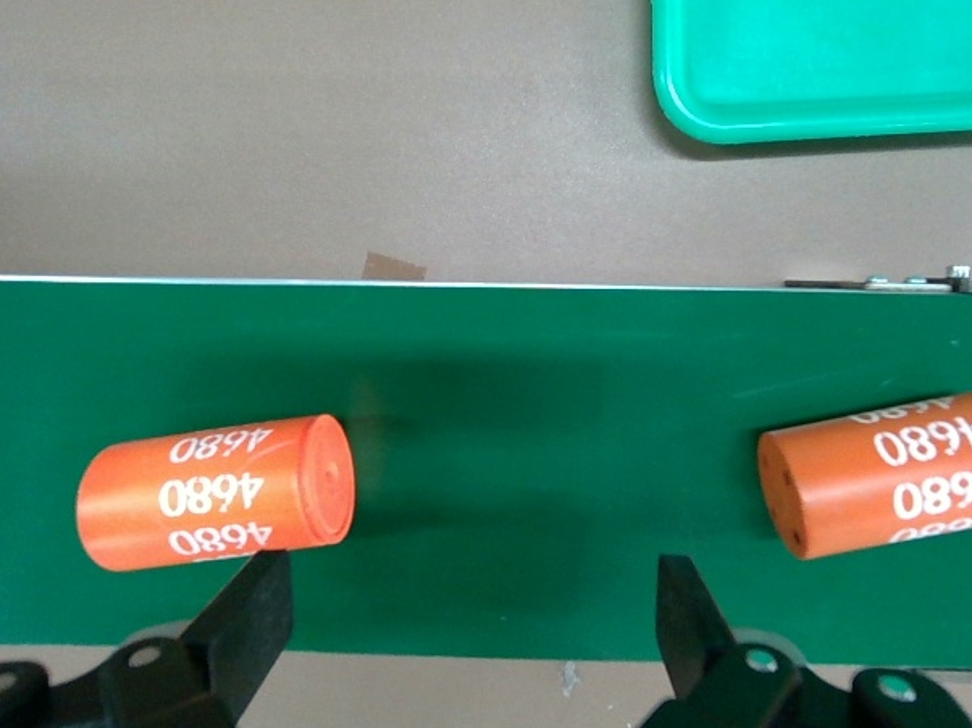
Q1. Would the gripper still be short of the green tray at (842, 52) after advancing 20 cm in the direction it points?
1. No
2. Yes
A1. 1.

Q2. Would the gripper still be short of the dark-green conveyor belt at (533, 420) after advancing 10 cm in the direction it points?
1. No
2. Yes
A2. 1.

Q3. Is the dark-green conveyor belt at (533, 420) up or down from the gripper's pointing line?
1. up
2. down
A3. 1.

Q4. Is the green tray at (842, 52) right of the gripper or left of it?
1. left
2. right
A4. 2.

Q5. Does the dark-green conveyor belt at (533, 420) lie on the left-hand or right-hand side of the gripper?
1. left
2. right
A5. 2.

